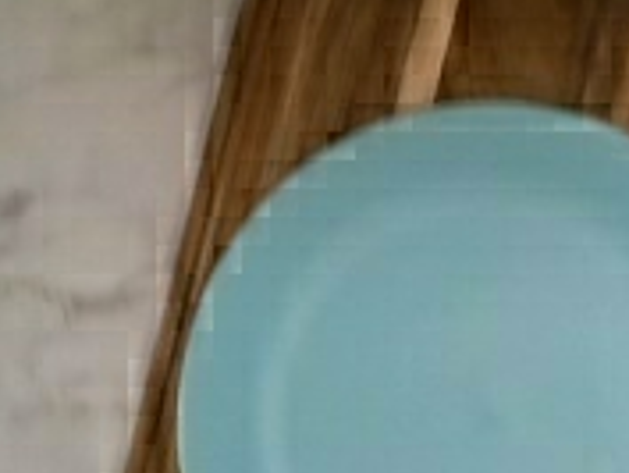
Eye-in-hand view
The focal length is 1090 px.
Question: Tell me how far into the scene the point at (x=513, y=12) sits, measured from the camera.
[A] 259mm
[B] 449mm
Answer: [B]

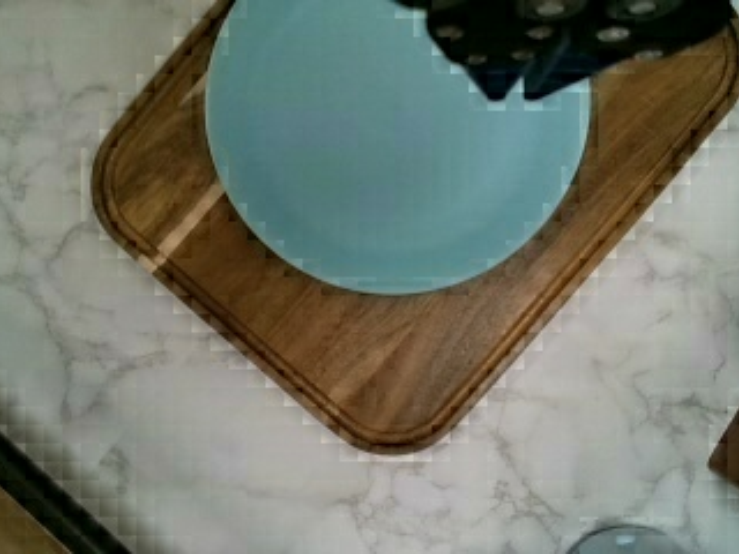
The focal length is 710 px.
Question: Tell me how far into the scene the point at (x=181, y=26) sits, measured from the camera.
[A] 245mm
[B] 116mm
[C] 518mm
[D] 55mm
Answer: [C]

